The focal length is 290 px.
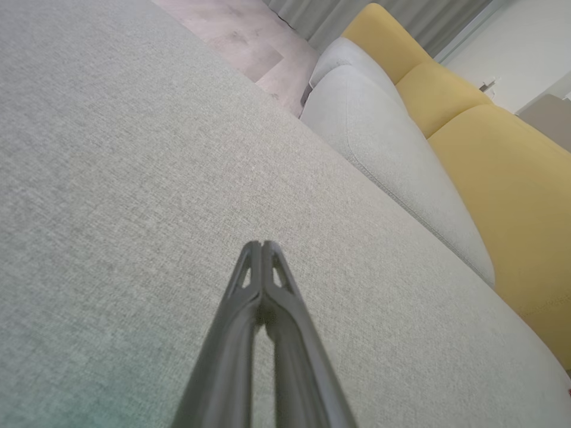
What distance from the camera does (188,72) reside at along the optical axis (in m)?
0.260

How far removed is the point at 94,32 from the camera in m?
0.210

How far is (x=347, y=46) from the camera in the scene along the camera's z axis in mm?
1989

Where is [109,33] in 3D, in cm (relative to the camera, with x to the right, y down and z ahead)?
(-14.0, -14.5, 22.1)

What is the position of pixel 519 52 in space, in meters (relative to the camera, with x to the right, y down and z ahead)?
(1.537, -1.067, 2.002)

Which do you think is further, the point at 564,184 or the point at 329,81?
the point at 329,81

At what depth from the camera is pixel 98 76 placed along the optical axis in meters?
0.179

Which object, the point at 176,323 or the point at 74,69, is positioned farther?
the point at 74,69

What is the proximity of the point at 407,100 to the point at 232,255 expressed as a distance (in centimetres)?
229.1

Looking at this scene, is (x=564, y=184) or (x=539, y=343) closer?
(x=539, y=343)

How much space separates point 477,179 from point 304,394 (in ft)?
4.208

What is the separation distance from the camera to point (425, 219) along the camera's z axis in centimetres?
64.4

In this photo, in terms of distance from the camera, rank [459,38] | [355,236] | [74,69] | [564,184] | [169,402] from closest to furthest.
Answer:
[169,402]
[74,69]
[355,236]
[564,184]
[459,38]

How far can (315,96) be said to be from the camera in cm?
123.9

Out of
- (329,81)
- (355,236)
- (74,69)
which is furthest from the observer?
(329,81)

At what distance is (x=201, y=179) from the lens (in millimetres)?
179

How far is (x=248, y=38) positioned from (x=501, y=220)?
5.721 feet

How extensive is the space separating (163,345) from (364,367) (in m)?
0.122

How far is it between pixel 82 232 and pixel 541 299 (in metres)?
0.931

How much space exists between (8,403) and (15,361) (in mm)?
13

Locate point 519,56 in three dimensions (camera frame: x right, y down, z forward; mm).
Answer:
(1525, -1031, 1987)

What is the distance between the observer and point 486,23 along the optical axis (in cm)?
270.5

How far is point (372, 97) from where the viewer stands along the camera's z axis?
1061 mm
